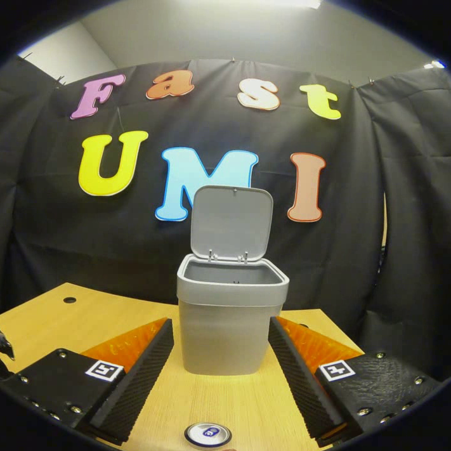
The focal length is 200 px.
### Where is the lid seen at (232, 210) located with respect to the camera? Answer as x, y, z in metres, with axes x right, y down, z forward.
(0.022, -0.065, 0.466)

